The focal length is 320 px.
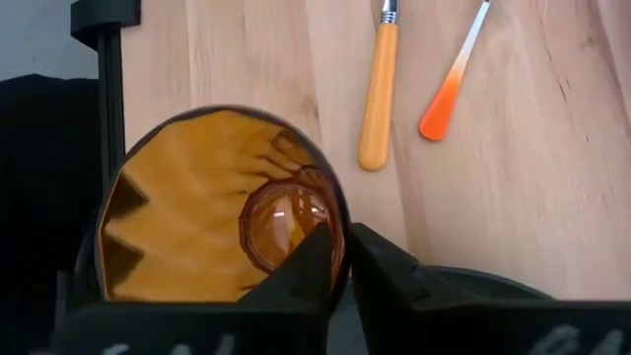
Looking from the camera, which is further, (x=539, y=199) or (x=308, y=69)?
(x=308, y=69)

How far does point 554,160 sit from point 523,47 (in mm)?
75

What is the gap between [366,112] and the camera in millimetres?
209

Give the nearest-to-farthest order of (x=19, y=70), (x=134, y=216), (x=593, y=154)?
(x=134, y=216) < (x=593, y=154) < (x=19, y=70)

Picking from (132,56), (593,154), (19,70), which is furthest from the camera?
(19,70)

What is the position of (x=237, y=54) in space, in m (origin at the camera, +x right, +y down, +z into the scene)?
(-0.057, -0.092, 0.234)

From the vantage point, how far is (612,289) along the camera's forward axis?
0.180 meters

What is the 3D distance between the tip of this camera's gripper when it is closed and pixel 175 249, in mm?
60

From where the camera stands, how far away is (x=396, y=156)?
207mm

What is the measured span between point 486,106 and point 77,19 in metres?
0.314

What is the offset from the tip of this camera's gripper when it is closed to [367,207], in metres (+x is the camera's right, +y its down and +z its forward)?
(0.024, 0.000, 0.098)

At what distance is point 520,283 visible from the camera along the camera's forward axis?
185 millimetres

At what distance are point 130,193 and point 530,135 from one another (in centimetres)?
21.8

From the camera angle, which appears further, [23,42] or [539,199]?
[23,42]

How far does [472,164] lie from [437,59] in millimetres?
73

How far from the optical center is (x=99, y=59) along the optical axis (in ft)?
0.840

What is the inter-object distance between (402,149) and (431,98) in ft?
0.127

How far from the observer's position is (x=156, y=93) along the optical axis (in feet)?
0.792

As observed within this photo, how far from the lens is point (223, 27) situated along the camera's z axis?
238 millimetres

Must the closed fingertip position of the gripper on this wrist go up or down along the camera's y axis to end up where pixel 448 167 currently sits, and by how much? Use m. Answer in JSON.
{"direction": "up", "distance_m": 0.026}

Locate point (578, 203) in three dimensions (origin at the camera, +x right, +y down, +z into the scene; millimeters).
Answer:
(157, 15, 187)

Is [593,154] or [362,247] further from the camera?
[593,154]

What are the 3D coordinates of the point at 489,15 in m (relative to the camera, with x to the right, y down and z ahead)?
(0.115, -0.108, 0.207)

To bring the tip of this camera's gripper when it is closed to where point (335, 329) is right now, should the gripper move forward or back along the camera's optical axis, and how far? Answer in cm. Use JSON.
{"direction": "forward", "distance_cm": 8.3}

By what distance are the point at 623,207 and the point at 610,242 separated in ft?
0.071

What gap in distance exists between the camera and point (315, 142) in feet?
0.712

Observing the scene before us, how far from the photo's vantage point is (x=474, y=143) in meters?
0.200
